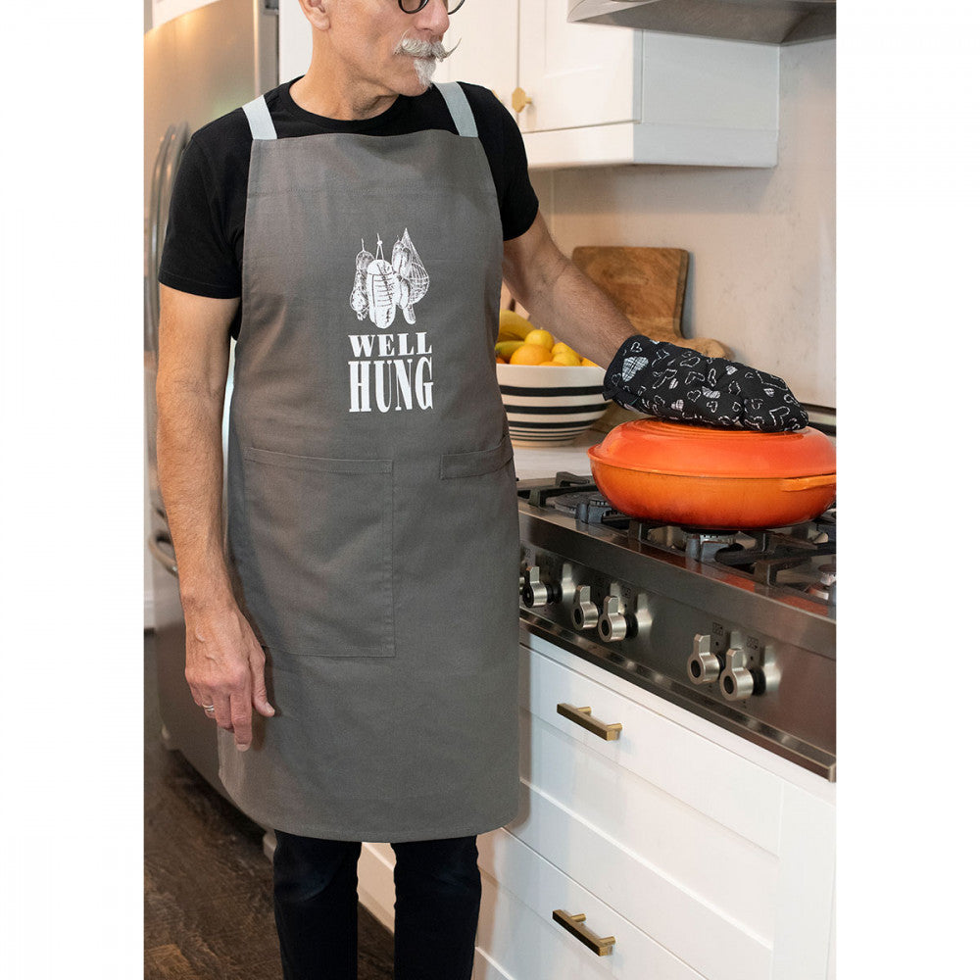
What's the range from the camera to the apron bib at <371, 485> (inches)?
84.7 in
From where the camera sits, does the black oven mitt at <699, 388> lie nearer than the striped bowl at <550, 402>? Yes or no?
yes
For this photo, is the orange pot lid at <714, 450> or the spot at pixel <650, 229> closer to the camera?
the orange pot lid at <714, 450>
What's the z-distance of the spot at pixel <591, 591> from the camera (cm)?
230.3 cm
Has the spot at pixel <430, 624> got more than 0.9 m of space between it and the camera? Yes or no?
yes
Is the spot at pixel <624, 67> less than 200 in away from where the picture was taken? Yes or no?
yes
